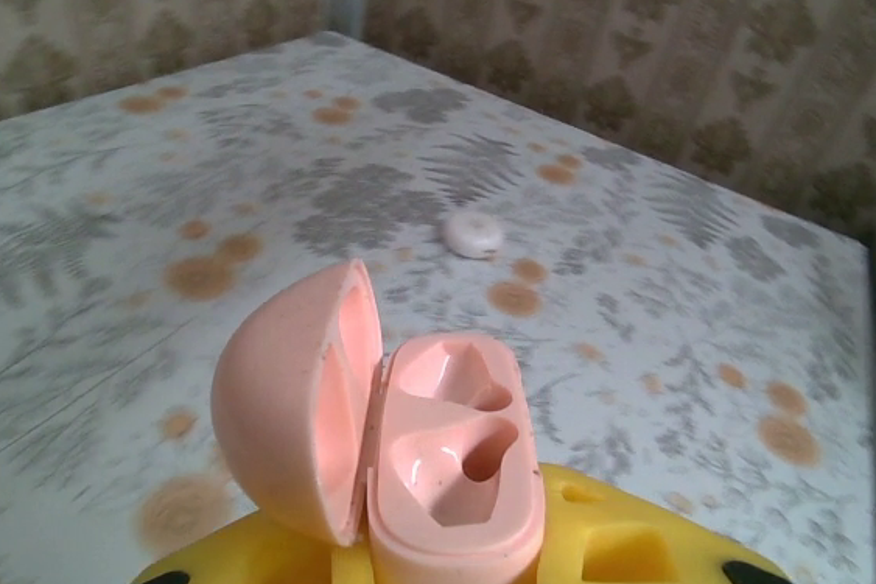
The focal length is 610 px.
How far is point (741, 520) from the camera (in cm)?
33.5
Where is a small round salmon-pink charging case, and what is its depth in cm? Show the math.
Location: (425, 441)
Endpoints: (258, 307), (534, 574)
Span in pixels = sqrt((534 - 258)^2 + (574 - 307)^2) = 384 px
Actual span ≈ 4.4 cm
Distance = focal length * actual span / span in pixels = 610 * 4.4 / 384 = 7.0 cm
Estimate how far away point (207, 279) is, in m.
0.408
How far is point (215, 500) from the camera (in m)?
0.289
